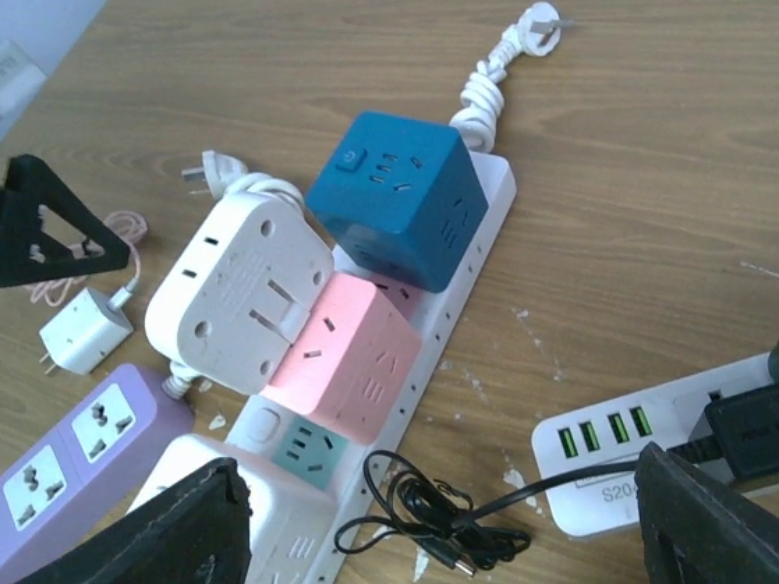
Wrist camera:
If a crop mistakenly cut the plug at pixel column 87, row 329 out of the photo, which half was kept, left or right? Format: JSON
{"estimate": "right"}
If the robot must leave behind whichever item appears nearer the top of the photo, which of the purple power strip at pixel column 102, row 450 or the plug at pixel column 87, row 329 does it take? Format: JSON
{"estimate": "the purple power strip"}
Were the photo printed and hung upside down on a wall, which of the plug at pixel column 87, row 329 or the purple power strip at pixel column 102, row 450 would be seen nearer the ceiling? Format: JSON
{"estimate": "the purple power strip"}
Would pulling the plug at pixel column 87, row 329 to the right bring it closer to the centre of the photo? Format: JSON
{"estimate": "yes"}
